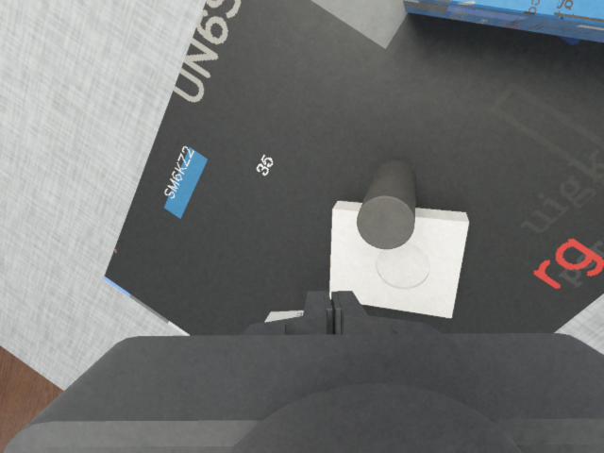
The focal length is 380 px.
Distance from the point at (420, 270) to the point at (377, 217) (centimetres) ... 9.5
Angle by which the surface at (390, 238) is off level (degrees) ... 0
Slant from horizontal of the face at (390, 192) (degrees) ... 89
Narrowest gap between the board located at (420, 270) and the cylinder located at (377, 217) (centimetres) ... 0.4
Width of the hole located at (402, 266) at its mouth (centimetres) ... 3.6
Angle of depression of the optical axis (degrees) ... 63
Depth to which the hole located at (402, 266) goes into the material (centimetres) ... 0.3
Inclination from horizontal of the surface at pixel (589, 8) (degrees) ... 0
